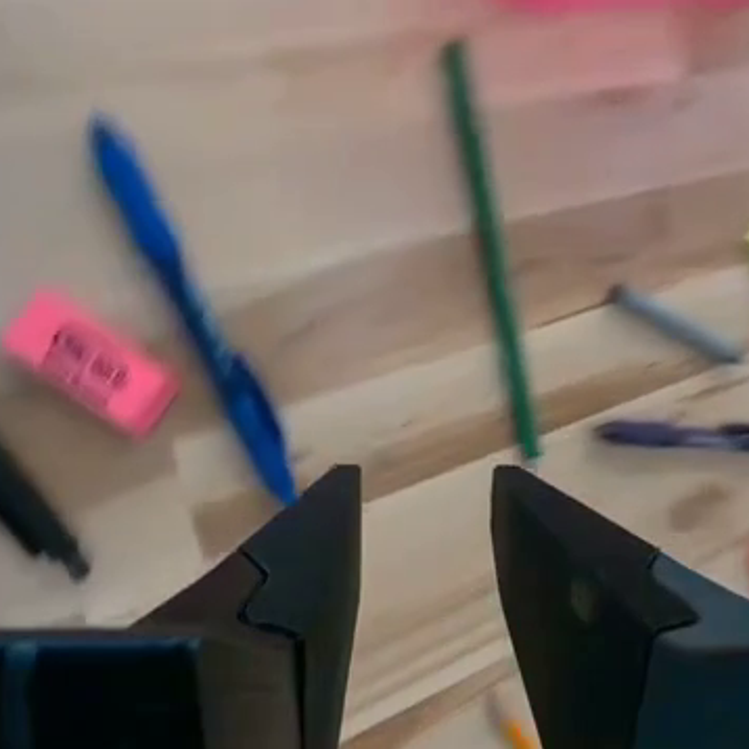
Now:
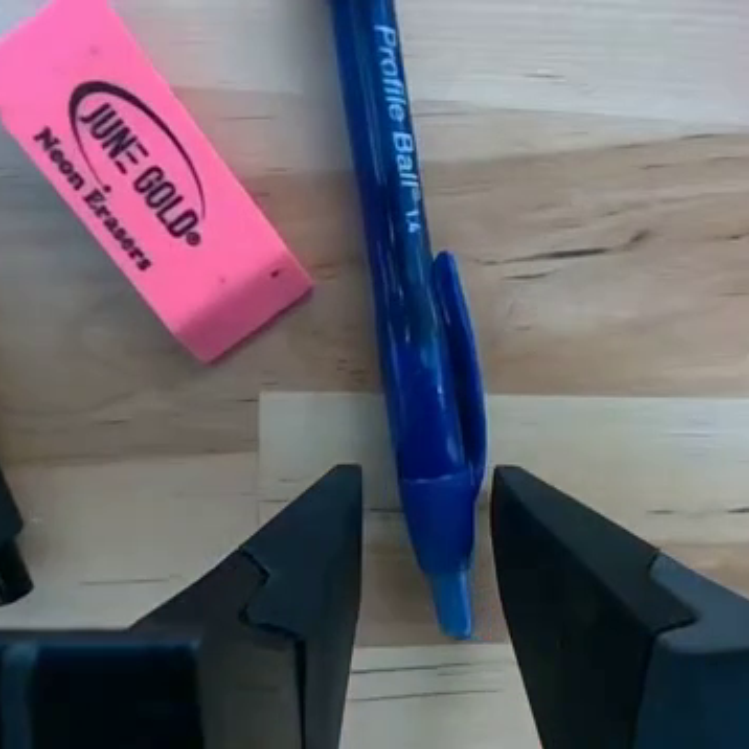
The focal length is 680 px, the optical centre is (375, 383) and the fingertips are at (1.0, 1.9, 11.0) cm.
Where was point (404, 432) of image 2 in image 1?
[246, 437]
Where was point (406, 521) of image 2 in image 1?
[259, 477]
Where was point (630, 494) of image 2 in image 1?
[355, 433]
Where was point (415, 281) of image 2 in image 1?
[230, 373]
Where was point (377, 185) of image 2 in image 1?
[201, 337]
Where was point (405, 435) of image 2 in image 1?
[247, 439]
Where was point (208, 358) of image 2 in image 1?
[141, 437]
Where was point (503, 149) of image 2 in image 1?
[249, 300]
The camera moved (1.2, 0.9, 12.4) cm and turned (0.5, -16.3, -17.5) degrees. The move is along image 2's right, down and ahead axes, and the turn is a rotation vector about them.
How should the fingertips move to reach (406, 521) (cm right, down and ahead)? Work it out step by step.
Same point in image 1: (259, 477)
Lens distortion: small
Without the rotation = (259, 477) rotated by (-0.5, 16.3, 17.5) degrees = (427, 472)
Disparity in y = 472 − 521 = -49 px
Pixels from centre = 472 − 383 = 89 px
Depth = (focal length × move down − pixels from centre × move ahead) / disparity = (680 × 0.9 − 89 × 12.4) / (-49) = (612 − 1103.6) / (-49) = -491.6 / (-49) = 10.0 cm
Right of the camera = (x − centre x) × depth / focal length = (406 − 375) × 10.0 / 680 = 0.5 cm
Down from the camera = (y − centre y) × depth / focal length = (521 − 383) × 10.0 / 680 = 2.0 cm
Offset = (right, down, depth) − fingertips = (0.5, 2.0, 10.0) − (1.0, 1.9, 11.0) = (-0.5, 0.1, -1.0) cm
Would closing now pinch that exact spot? yes
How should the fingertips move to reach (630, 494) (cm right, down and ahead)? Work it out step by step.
Same point in image 1: (355, 433)
Lens distortion: small
Without the rotation = (355, 433) rotated by (-0.5, 16.3, 17.5) degrees = (533, 462)
Disparity in x = 533 − 630 = -97 px
Pixels from centre = 533 − 375 = 158 px
Depth = (focal length × move right − pixels from centre × move ahead) / disparity = (680 × 1.2 − 158 × 12.4) / (-97) = (816 − 1959.2) / (-97) = -1143.2 / (-97) = 11.8 cm
Right of the camera = (x − centre x) × depth / focal length = (630 − 375) × 11.8 / 680 = 4.4 cm
Down from the camera = (y − centre y) × depth / focal length = (494 − 383) × 11.8 / 680 = 1.9 cm
Offset = (right, down, depth) − fingertips = (4.4, 1.9, 11.8) − (1.0, 1.9, 11.0) = (3.4, 0.0, 0.8) cm
Would closing now pinch that exact spot? maybe
